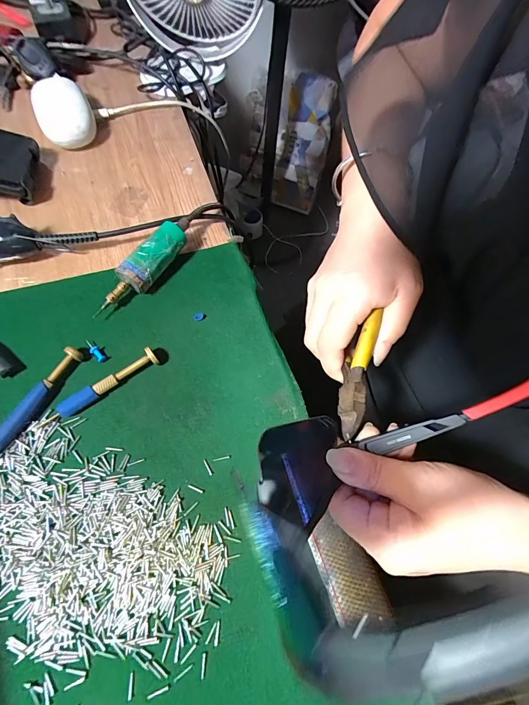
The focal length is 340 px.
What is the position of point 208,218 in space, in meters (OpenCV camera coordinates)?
(-0.055, -0.132, 0.331)

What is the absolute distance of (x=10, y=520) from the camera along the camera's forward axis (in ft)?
0.729

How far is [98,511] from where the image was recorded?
0.227m

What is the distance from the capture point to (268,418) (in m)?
0.261

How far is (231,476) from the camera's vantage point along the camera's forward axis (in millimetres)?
243

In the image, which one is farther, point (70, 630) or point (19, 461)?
point (19, 461)

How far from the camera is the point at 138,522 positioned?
225 millimetres

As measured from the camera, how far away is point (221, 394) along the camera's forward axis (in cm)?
26.7

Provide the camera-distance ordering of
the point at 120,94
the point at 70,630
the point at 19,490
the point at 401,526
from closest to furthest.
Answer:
the point at 401,526 → the point at 70,630 → the point at 19,490 → the point at 120,94

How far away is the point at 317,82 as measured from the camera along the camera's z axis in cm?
111.0

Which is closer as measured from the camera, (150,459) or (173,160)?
(150,459)

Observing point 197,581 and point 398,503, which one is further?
point 197,581

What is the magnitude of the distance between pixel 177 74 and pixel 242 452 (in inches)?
18.00

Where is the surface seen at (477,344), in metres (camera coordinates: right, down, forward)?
(0.139, -0.006, 0.221)

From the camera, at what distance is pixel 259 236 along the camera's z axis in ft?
4.290

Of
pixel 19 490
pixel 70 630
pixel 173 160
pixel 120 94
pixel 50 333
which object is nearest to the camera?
pixel 70 630

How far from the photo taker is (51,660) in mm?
196

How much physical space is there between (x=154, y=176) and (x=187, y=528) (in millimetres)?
341

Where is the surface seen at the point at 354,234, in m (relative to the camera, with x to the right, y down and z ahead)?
(0.061, -0.080, 0.228)

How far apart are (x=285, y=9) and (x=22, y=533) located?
1094 mm

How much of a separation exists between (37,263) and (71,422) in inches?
6.30

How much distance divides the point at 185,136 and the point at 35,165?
16.1 centimetres

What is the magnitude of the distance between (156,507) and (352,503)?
13.1 centimetres
